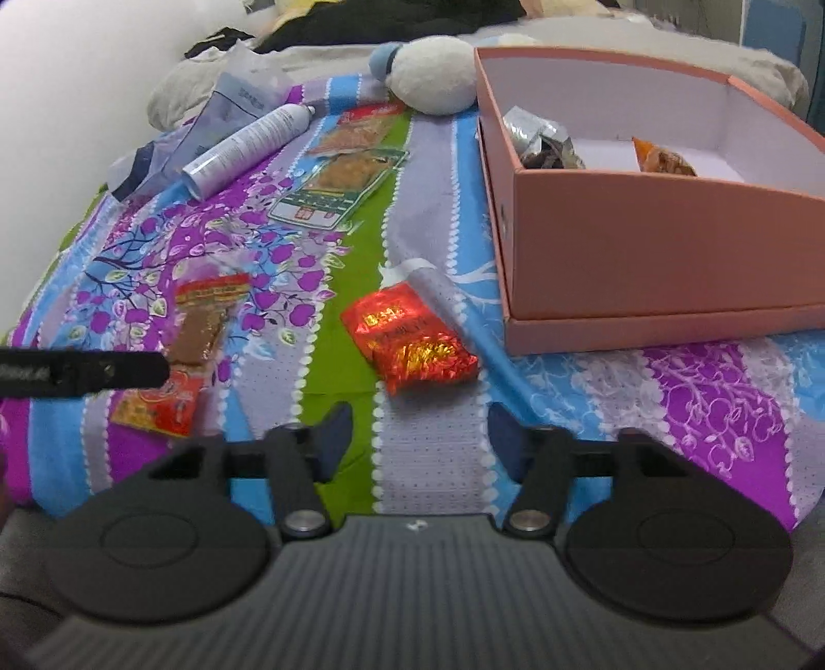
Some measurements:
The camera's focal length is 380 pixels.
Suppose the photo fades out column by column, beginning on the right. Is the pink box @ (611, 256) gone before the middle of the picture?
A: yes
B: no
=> A
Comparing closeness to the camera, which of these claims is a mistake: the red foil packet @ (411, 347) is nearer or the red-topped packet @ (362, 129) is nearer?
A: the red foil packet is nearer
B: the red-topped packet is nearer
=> B
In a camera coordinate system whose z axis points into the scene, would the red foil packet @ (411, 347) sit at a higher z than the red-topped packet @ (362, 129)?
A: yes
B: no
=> B
